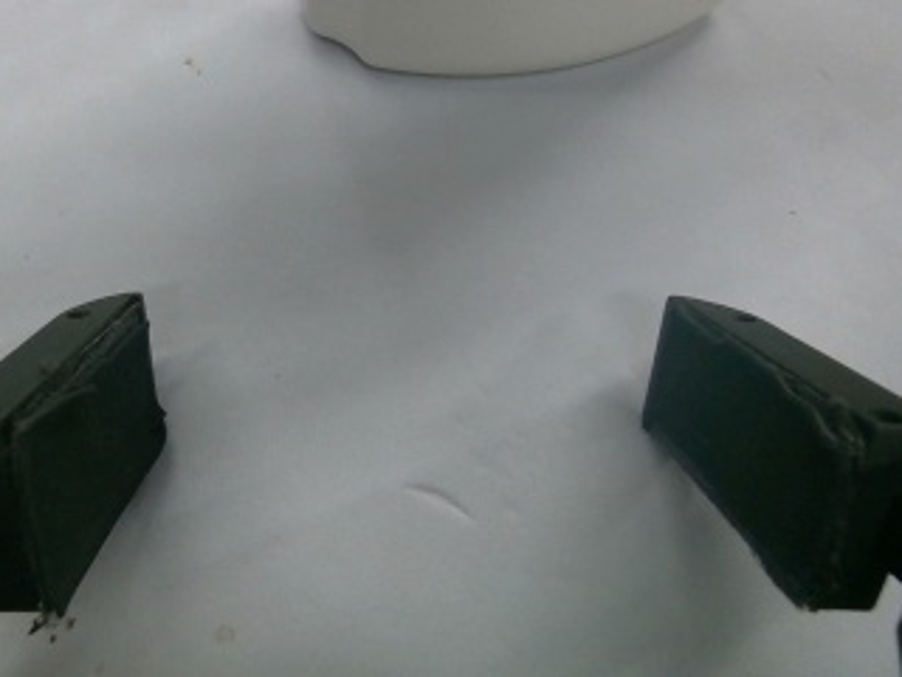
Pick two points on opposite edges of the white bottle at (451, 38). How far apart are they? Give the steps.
Physical size: about 7.5 cm
Endpoints: (331, 38), (658, 38)
Size in pixels = 658 - 331 = 327 px
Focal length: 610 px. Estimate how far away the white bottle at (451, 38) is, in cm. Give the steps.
Distance from the camera = focal length * physical size / size in pixels = 610 * 7.5 / 327 = 14.0 cm
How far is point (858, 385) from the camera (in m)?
0.069
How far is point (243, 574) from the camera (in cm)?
9.3
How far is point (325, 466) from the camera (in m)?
0.099
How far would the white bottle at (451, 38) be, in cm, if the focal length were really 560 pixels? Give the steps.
Distance from the camera = focal length * physical size / size in pixels = 560 * 7.5 / 327 = 12.8 cm
